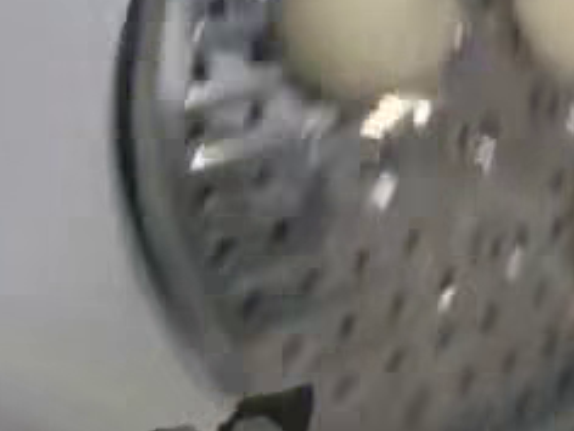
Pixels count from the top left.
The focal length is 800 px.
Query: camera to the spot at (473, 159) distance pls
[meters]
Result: 0.352 m
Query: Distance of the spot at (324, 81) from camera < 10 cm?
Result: no
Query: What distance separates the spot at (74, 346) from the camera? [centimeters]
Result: 45.1 cm
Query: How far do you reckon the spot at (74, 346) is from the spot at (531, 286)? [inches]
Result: 9.6 in
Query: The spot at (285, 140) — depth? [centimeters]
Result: 32.9 cm
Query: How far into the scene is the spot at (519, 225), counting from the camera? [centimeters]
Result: 35.8 cm
